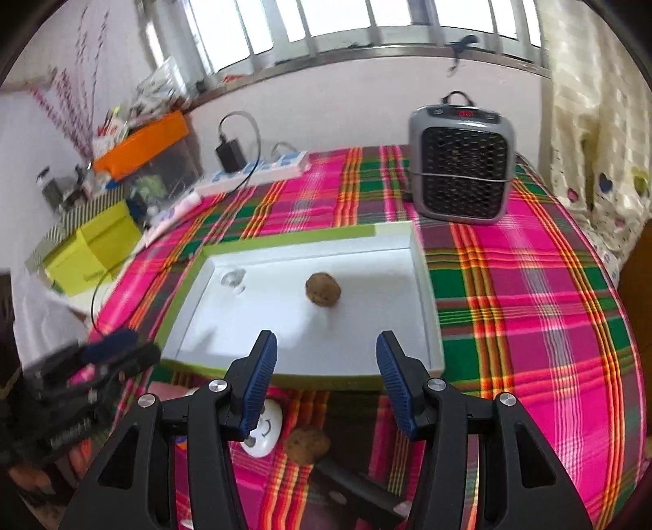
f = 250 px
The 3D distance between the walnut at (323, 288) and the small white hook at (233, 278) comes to eleven centimetres.
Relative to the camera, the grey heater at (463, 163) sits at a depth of twenty centimetres.
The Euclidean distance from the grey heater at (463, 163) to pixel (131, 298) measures forty-seven centimetres.
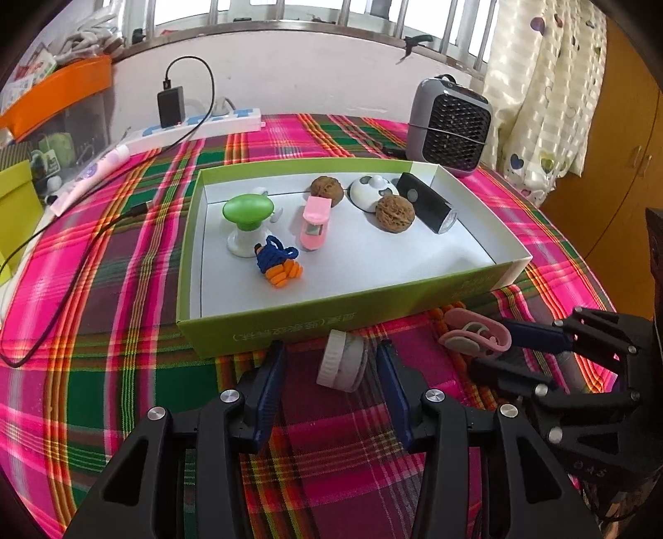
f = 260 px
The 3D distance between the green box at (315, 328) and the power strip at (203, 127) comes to thirty-seven centimetres.
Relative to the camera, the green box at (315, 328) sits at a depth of twelve centimetres.
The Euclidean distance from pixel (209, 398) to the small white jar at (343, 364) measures seven centimetres.
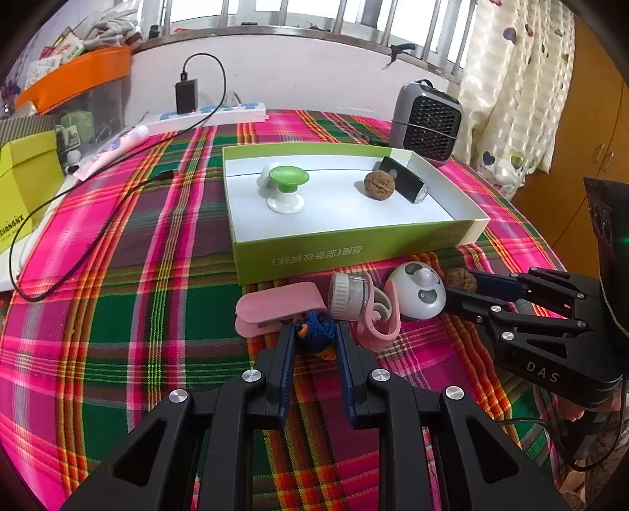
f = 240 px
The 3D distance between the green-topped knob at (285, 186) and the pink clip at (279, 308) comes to eleven centimetres.
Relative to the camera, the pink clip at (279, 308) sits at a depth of twelve centimetres.
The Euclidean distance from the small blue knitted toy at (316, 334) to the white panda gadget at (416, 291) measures eight centimetres.
